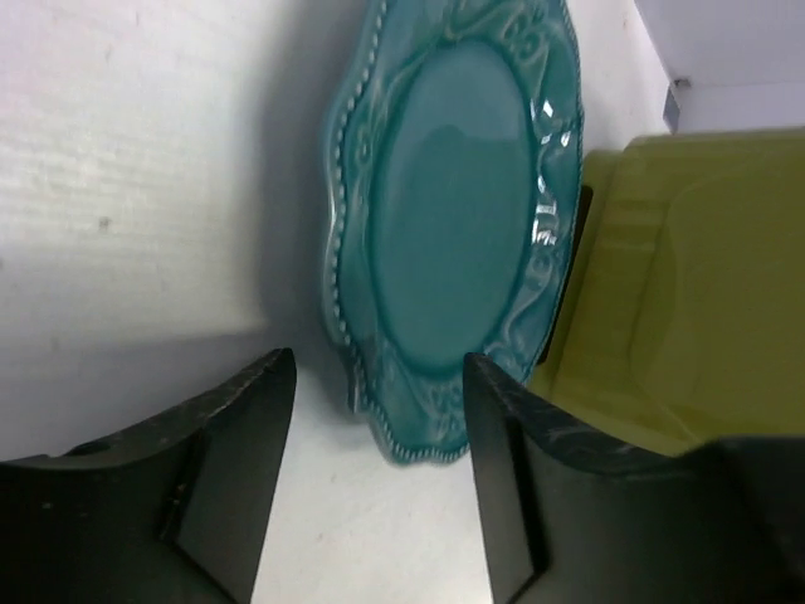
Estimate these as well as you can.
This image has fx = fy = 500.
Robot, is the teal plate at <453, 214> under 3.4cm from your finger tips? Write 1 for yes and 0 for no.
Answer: 0
